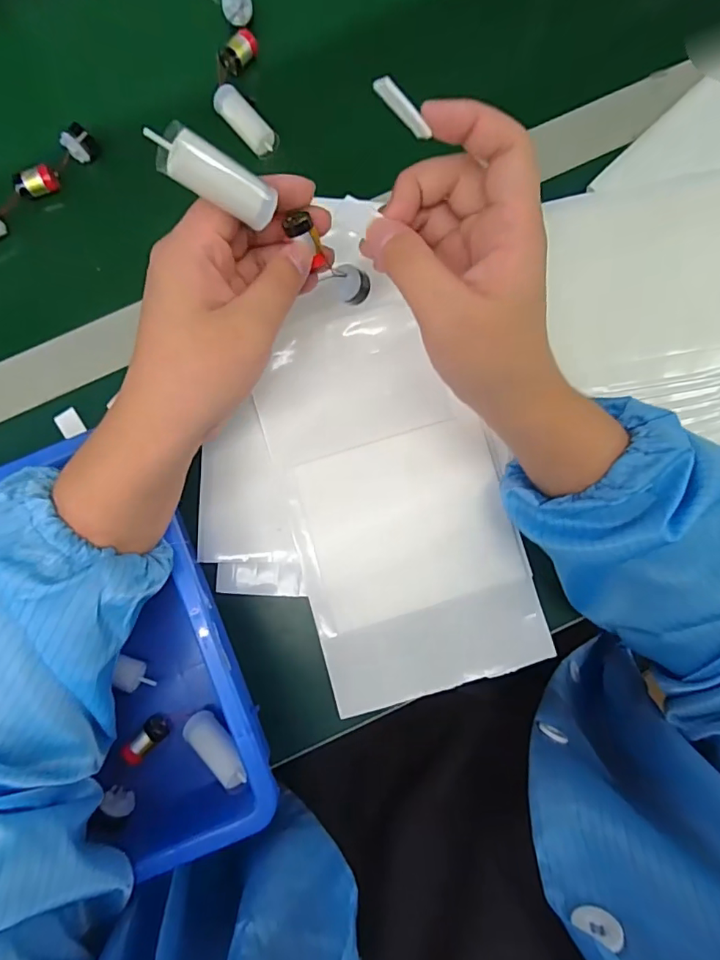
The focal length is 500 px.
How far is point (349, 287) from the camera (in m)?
0.302
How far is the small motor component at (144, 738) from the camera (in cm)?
32.1
